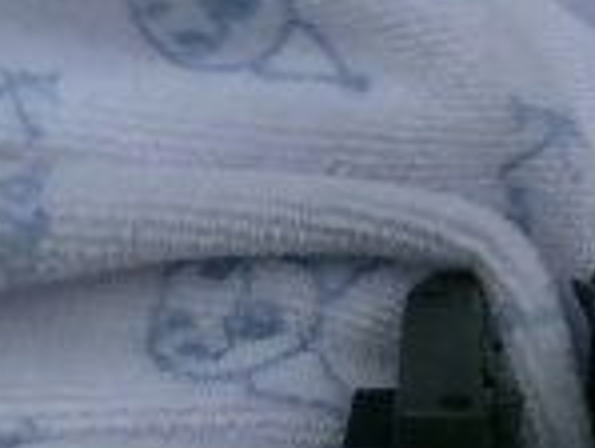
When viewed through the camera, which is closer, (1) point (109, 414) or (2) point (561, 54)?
(1) point (109, 414)

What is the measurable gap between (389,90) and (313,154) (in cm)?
1.3

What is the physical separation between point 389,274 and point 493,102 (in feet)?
0.081

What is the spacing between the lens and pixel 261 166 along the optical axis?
0.325 feet

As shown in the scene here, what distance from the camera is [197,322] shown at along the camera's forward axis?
0.094 m

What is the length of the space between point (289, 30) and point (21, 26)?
0.095ft

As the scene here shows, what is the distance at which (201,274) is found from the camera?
9.6cm

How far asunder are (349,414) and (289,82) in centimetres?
3.9

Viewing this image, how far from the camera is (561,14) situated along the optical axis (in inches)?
4.63

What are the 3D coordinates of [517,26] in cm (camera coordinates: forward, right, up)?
(11.0, 2.8, 2.5)

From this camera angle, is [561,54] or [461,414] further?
[561,54]

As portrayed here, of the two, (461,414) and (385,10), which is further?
(385,10)

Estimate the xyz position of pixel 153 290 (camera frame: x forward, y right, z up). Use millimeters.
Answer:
(95, -15, -7)

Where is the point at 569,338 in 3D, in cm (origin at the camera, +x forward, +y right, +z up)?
(9.4, 3.1, -1.3)

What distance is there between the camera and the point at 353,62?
10.5cm

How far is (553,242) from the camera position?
10.2 centimetres

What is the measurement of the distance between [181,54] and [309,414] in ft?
0.143

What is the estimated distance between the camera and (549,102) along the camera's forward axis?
10.4 cm

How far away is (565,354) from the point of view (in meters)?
0.093

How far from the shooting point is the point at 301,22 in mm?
103
